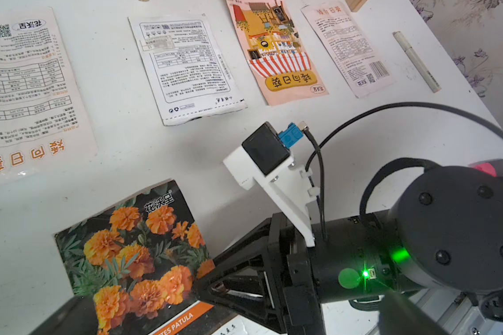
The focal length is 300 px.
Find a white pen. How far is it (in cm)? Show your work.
Pixel: (398, 34)
Edge pixels: (396, 31), (437, 91)
Span in the image = sqrt((437 - 396)^2 + (91 - 31)^2) = 73 px
True span ≈ 13.1 cm
Distance = focal length * true span / span in the image = 300 * 13.1 / 73 = 53.8 cm
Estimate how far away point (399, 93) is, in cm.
50.7
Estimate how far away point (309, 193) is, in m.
0.221
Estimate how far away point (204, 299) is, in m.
0.253
